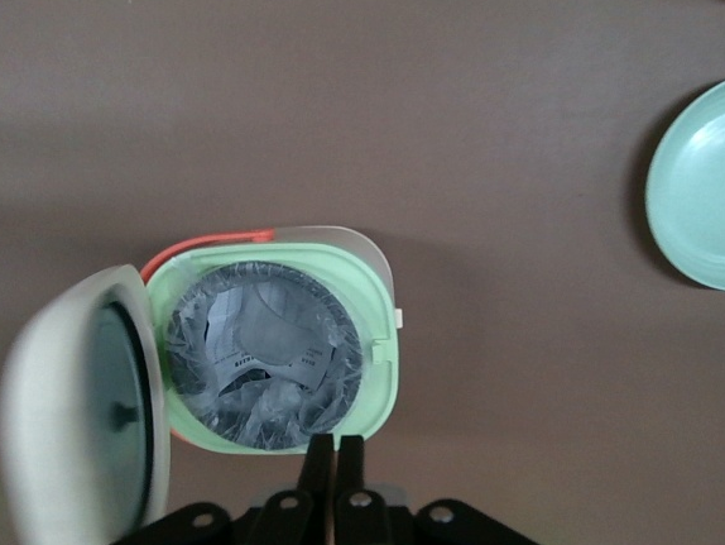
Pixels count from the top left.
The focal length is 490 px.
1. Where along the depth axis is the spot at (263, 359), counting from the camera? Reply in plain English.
Close to 333 millimetres.
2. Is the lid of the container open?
Yes, it's open.
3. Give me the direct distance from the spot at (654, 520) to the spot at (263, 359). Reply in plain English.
Roughly 491 millimetres in a straight line.
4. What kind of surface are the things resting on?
A plain brownish surface
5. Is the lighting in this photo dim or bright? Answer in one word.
Dim
